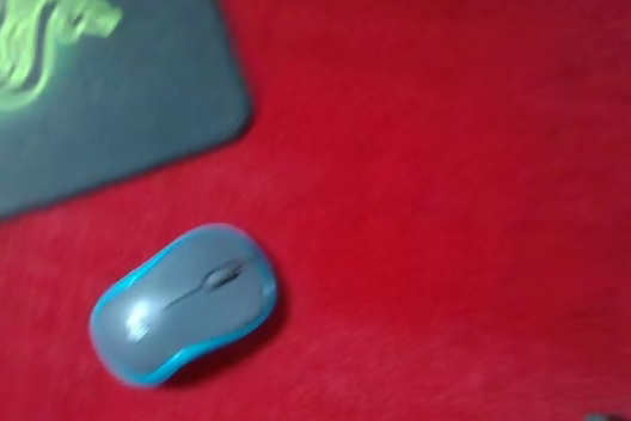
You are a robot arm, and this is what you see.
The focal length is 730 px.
- distance camera the mouse
(Unit: mm)
- 354mm
- Determine whether the mouse is wider than 100mm.
- no
- Give the true size of the mouse along its longest axis. (Unit: mm)
- 98mm
